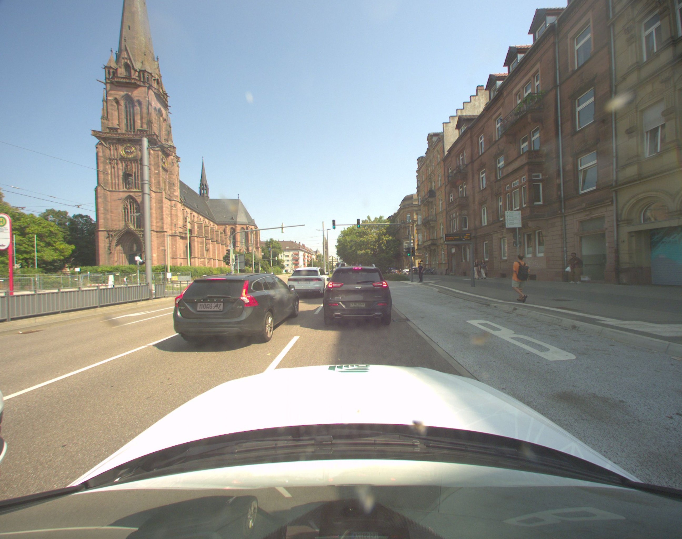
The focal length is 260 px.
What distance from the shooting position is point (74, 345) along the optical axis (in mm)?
5680

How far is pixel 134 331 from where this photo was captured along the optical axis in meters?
6.96

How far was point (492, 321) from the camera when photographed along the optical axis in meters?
6.48

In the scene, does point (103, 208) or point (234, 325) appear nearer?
point (234, 325)

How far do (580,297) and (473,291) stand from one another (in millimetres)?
4090

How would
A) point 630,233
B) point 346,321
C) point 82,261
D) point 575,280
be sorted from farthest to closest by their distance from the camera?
1. point 82,261
2. point 575,280
3. point 630,233
4. point 346,321

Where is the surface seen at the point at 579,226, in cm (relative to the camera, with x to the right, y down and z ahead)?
(1368, -240, 1492)

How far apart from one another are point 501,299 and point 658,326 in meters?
5.25

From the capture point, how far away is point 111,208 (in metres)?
56.5

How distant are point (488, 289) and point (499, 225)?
11.6 m

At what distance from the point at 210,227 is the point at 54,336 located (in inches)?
3207

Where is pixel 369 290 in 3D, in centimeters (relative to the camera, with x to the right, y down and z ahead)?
(58, 55, 641)

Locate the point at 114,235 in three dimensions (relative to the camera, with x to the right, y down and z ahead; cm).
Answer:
(-5022, -699, 5537)

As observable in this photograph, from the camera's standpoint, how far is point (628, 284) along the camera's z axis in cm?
1216

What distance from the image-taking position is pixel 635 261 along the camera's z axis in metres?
12.2

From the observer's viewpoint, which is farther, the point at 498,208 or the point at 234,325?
the point at 498,208

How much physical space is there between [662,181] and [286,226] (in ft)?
74.6

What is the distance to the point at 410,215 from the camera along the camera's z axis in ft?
200

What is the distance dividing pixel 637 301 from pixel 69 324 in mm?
18866

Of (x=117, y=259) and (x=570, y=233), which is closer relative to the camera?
(x=570, y=233)

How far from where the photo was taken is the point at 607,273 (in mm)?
13246

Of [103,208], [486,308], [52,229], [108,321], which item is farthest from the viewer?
[103,208]

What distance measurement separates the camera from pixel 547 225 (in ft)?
55.1
